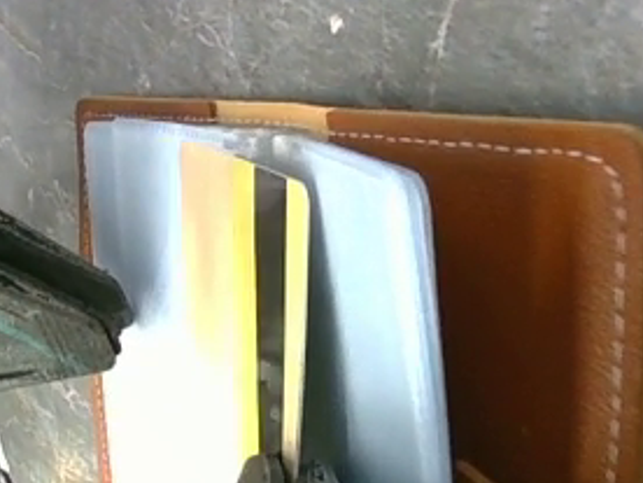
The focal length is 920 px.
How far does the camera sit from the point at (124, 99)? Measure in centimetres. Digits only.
20.5
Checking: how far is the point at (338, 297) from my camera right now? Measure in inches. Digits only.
4.8
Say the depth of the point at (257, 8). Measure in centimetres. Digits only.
16.5
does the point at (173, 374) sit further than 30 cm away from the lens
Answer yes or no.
no
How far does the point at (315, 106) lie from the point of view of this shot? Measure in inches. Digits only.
5.7
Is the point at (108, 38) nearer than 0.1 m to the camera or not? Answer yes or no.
no
